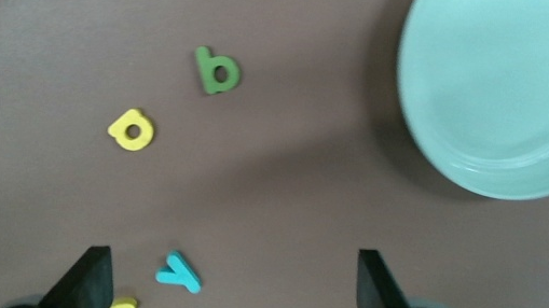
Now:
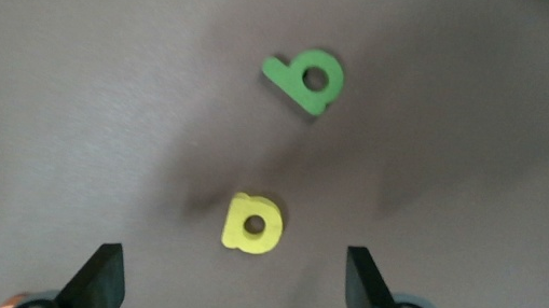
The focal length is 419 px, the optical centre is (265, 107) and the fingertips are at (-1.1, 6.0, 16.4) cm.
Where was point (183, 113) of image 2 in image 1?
[135, 42]
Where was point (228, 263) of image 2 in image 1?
[102, 143]
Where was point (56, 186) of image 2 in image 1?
[26, 31]
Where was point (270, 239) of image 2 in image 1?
[137, 144]
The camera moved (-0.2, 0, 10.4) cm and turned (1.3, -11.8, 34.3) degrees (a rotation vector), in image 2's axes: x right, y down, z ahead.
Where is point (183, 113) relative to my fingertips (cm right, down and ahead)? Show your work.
Same point in image 1: (135, 42)
Lens distortion: small
Without the rotation = (135, 42) rotated by (-1.3, 11.8, -34.3) degrees = (210, 110)
Shift in x = 210 − 183 = 27 px
Pixels from centre = 210 − 265 = -55 px
Depth = (focal length × move right − pixels from centre × move ahead) ÷ shift = (419 × (-0.2) − (-55) × 10.4) ÷ 27 = (-83.8 − (-572)) ÷ 27 = 488.2 ÷ 27 = 18.1 cm
Right of the camera = (x − centre x) × depth ÷ focal length = (183 − 265) × 18.1 ÷ 419 = -3.5 cm
Down from the camera = (y − centre y) × depth ÷ focal length = (113 − 107) × 18.1 ÷ 419 = 0.3 cm
Offset = (right, down, depth) − fingertips = (-3.5, 0.3, 18.1) − (-1.1, 6.0, 16.4) = (-2.4, -5.7, 1.7) cm
Between the fingers? no
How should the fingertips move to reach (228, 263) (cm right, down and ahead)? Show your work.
Same point in image 1: (102, 143)
Lens distortion: small
Without the rotation = (102, 143) rotated by (-1.3, 11.8, -34.3) degrees = (238, 208)
Shift in y = 208 − 263 = -55 px
Pixels from centre = 208 − 107 = 101 px
Depth = (focal length × move down − pixels from centre × move ahead) ÷ shift = (419 × 0 − 101 × 10.4) ÷ (-55) = (0 − 1050.4) ÷ (-55) = -1050.4 ÷ (-55) = 19.1 cm
Right of the camera = (x − centre x) × depth ÷ focal length = (228 − 265) × 19.1 ÷ 419 = -1.7 cm
Down from the camera = (y − centre y) × depth ÷ focal length = (263 − 107) × 19.1 ÷ 419 = 7.1 cm
Offset = (right, down, depth) − fingertips = (-1.7, 7.1, 19.1) − (-1.1, 6.0, 16.4) = (-0.6, 1.1, 2.7) cm
Between the fingers? no
